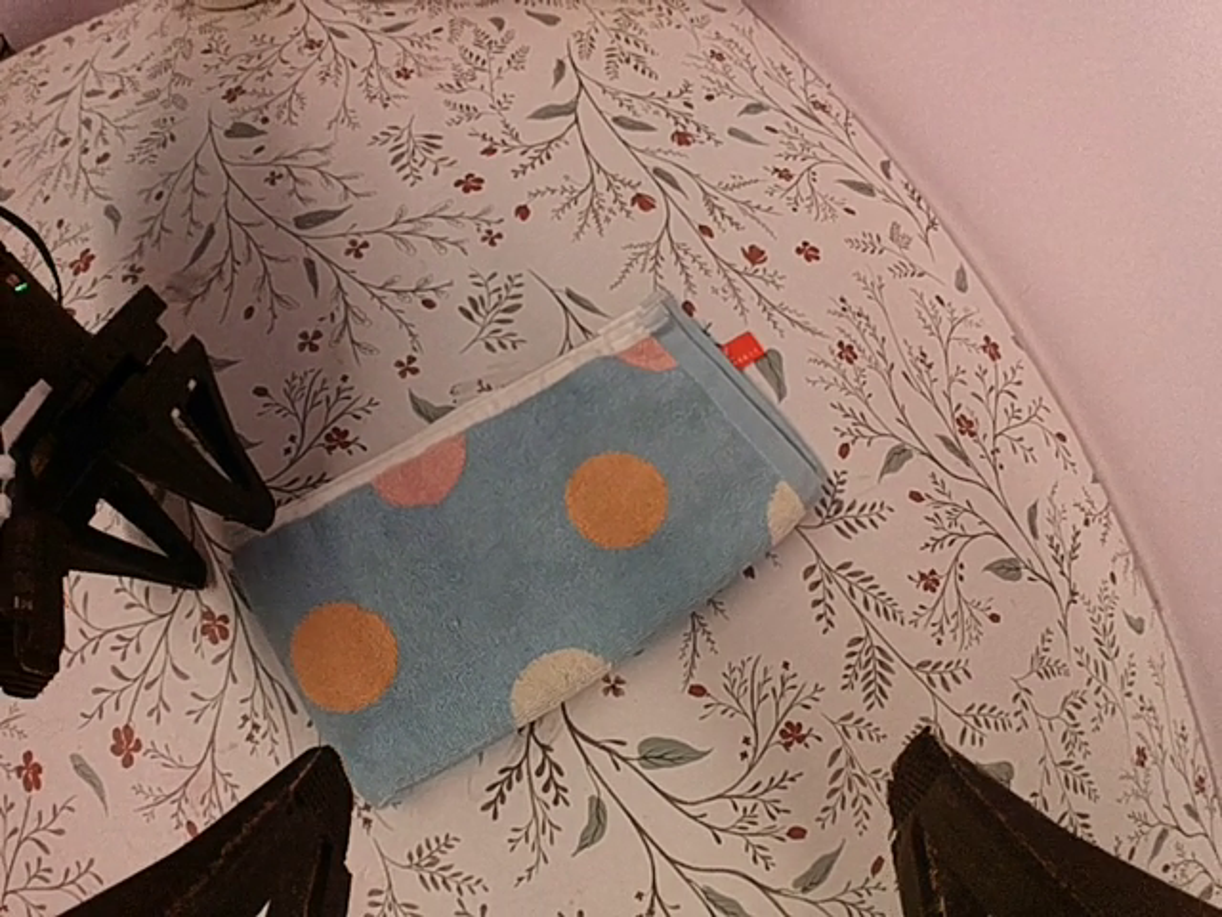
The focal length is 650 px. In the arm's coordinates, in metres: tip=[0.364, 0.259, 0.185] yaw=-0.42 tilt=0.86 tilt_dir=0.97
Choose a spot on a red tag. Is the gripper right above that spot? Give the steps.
Red tag: pixel (745, 348)
Spot straight below the gripper: (538, 743)
Offset right in the picture ≈ 0.108 m
Offset up in the picture ≈ 0.198 m
Picture right, in the arm's axes = (cos(yaw), sin(yaw)) = (cos(-0.42), sin(-0.42)) = (0.913, -0.408)
Picture up, in the arm's axes = (-sin(yaw), cos(yaw)) = (0.408, 0.913)
Move = offset right * picture right + offset up * picture up = 0.108 * (0.913, -0.408) + 0.198 * (0.408, 0.913) = (0.179, 0.137) m
Target = tip + move = (0.364, 0.259) + (0.179, 0.137) = (0.543, 0.396) m
Length of the move = sqrt(0.179^2 + 0.137^2) = 0.225 m
Lined up (within 0.02 m)? 0.225 >= 0.02, so no
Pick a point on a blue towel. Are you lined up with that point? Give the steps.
Blue towel: pixel (464, 581)
Spot straight below the gripper: (538, 743)
Offset right in the picture ≈ -0.032 m
Offset up in the picture ≈ 0.067 m
Picture right, in the arm's axes = (cos(yaw), sin(yaw)) = (cos(-0.42), sin(-0.42)) = (0.913, -0.408)
Picture up, in the arm's axes = (-sin(yaw), cos(yaw)) = (0.408, 0.913)
Move = offset right * picture right + offset up * picture up = -0.032 * (0.913, -0.408) + 0.067 * (0.408, 0.913) = (-0.002, 0.074) m
Target = tip + move = (0.364, 0.259) + (-0.002, 0.074) = (0.362, 0.333) m
Length of the move = sqrt((-0.002)^2 + 0.074^2) = 0.074 m
Lined up (within 0.02 m)? 0.074 >= 0.02, so no
